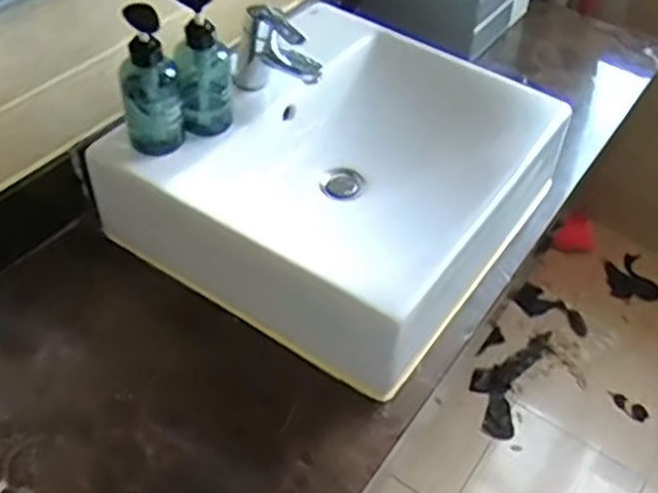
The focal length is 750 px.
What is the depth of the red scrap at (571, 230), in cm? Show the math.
Opposite edges: (553, 242), (594, 242)
Real span ≈ 10.2 cm
Span in pixels = 594 − 553 = 41 px
Depth = focal length × real span / span in pixels = 750 × 10.2 / 41 = 186.6 cm
